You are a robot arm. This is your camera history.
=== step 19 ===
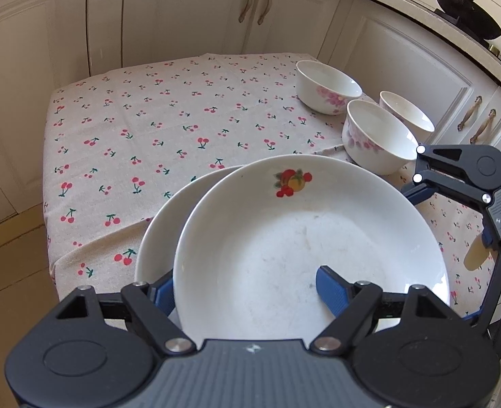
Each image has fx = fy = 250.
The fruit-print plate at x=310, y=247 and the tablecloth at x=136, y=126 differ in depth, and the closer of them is the fruit-print plate.
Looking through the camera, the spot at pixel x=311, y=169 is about 19 cm away.
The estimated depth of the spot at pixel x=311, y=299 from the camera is 15 cm.
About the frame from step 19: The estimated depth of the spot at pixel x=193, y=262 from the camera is 13 cm.
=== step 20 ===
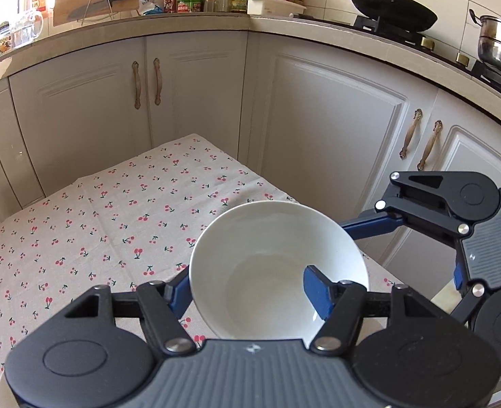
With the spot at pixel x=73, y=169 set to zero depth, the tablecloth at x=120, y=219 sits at -24 cm.
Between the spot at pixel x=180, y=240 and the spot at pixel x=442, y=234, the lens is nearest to the spot at pixel x=442, y=234.
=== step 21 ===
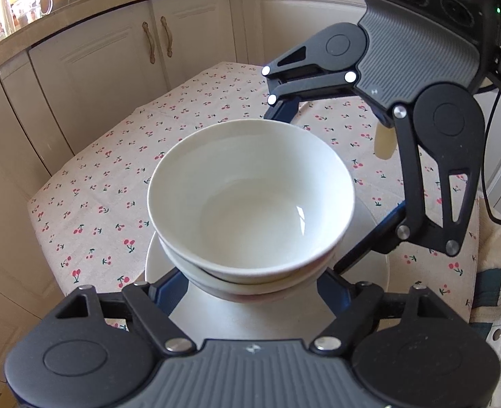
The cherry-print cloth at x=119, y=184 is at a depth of 31 cm.
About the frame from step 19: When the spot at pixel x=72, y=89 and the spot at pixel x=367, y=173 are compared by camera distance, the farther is the spot at pixel x=72, y=89.
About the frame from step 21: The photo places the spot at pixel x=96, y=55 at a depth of 49 cm.
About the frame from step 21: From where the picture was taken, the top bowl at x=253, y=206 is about 16 cm away.
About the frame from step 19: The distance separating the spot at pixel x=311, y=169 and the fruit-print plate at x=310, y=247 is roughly 6 cm.
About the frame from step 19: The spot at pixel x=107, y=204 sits 20 cm from the camera.
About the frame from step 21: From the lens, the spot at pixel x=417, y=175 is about 10 cm away.
